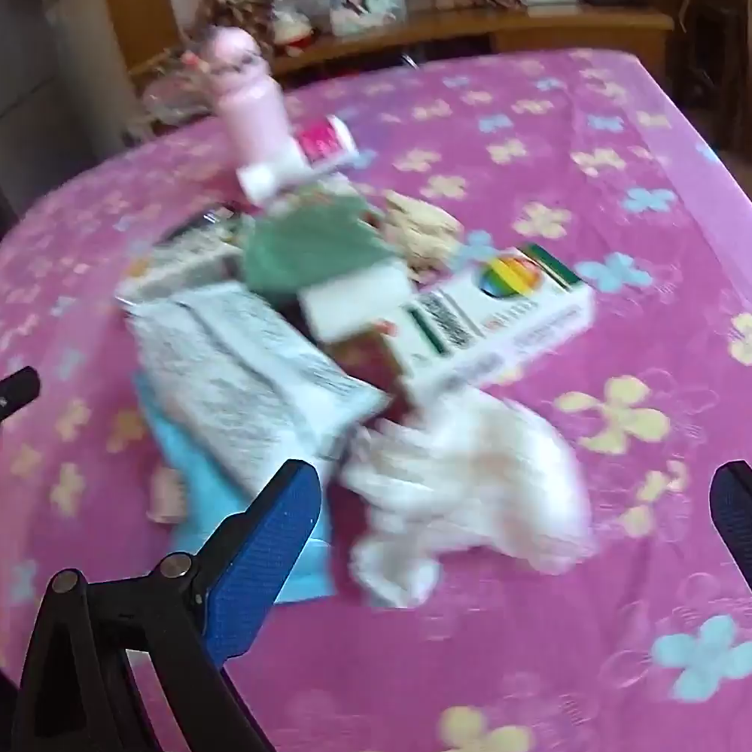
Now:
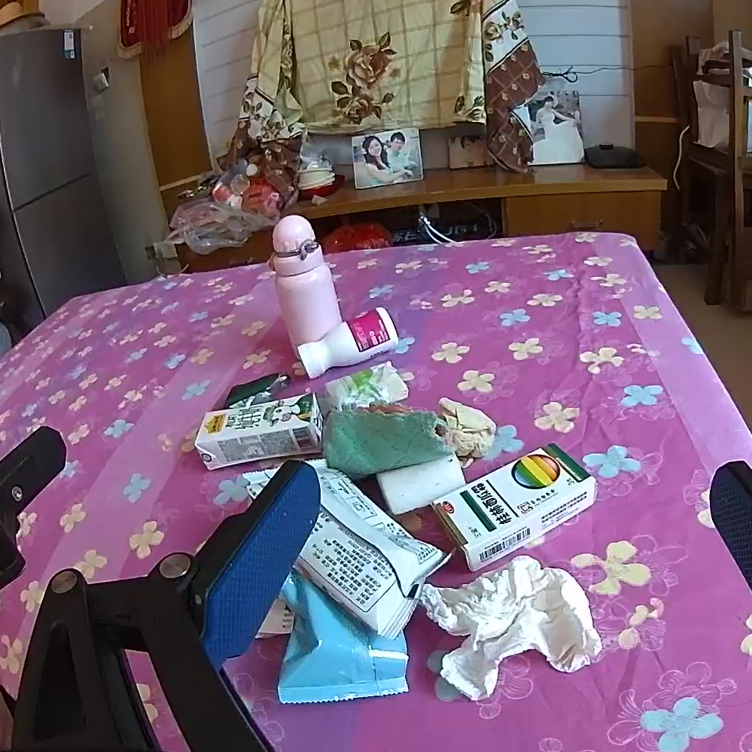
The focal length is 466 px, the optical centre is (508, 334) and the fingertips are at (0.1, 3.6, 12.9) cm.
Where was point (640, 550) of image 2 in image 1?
[654, 391]
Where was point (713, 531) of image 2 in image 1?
[749, 371]
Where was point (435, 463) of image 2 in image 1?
[371, 268]
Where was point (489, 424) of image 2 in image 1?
[452, 224]
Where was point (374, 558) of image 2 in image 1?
[270, 400]
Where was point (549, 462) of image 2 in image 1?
[527, 265]
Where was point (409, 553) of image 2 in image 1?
[327, 392]
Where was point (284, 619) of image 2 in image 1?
[180, 496]
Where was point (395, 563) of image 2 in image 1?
[303, 406]
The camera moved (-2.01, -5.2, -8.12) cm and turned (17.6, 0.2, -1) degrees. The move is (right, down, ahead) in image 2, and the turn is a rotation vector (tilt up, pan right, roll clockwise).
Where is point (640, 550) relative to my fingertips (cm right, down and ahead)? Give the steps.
Match in image 1: (654, 391)
Lens distortion: too large to triangulate
Depth by eye ≈ 28.0 cm
Right of the camera ≈ 8.9 cm
Down from the camera ≈ 14.5 cm
Offset = (right, down, depth) - fingertips = (8.9, 14.5, 28.0) - (0.1, 3.6, 12.9) = (8.8, 10.9, 15.1) cm
Would the fingertips close on that exact spot? no
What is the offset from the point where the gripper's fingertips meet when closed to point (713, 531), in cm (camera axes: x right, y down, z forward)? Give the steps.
Match in image 1: (749, 371)
Lens distortion: too large to triangulate
Depth by eye ≈ 28.4 cm
Right of the camera ≈ 14.4 cm
Down from the camera ≈ 13.9 cm
Offset = (right, down, depth) - fingertips = (14.4, 13.9, 28.4) - (0.1, 3.6, 12.9) = (14.3, 10.3, 15.5) cm
Would the fingertips close on that exact spot? no
